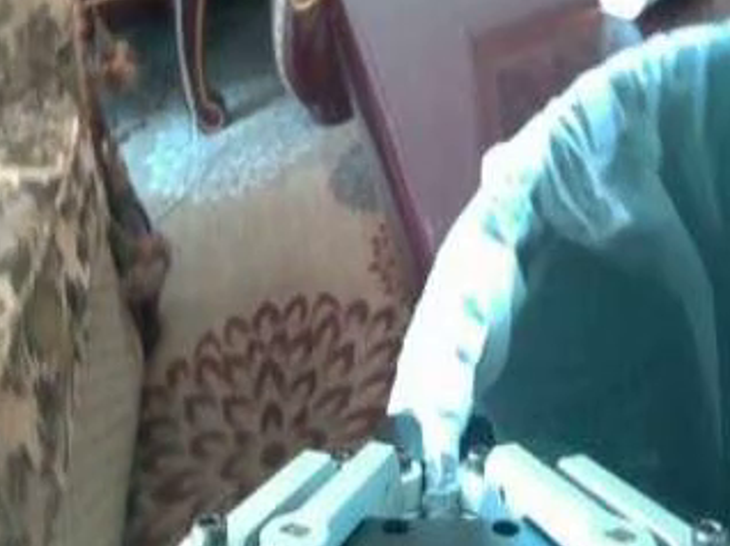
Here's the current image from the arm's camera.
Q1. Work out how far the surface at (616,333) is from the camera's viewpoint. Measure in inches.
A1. about 9.0 inches

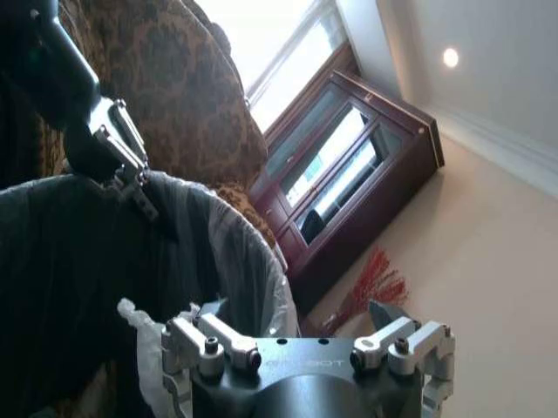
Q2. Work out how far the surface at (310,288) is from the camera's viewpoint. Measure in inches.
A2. about 99.4 inches

